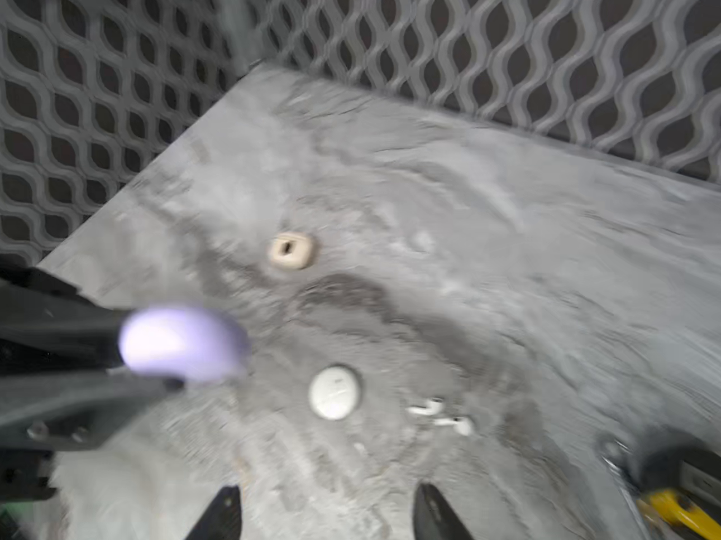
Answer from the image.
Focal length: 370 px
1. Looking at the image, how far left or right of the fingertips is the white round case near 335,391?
right 12 mm
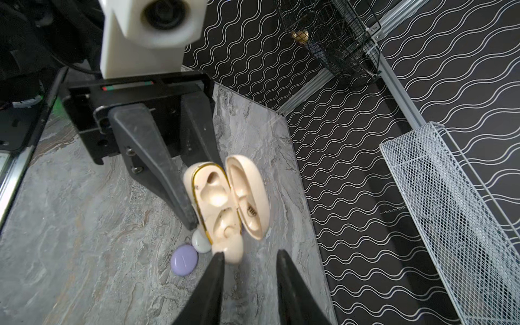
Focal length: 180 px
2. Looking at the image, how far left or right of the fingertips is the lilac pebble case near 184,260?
left 120 mm
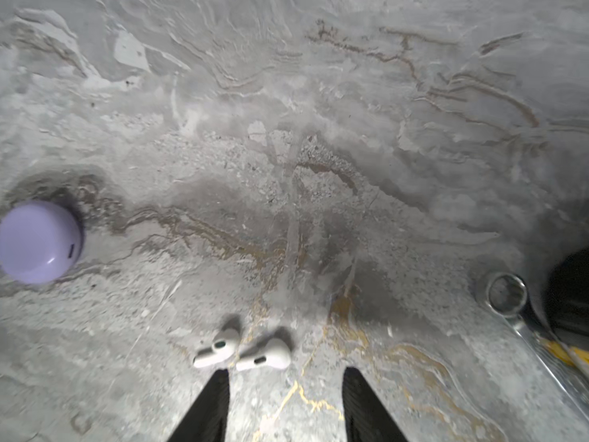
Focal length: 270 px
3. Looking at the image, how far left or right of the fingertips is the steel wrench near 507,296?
right 120 mm
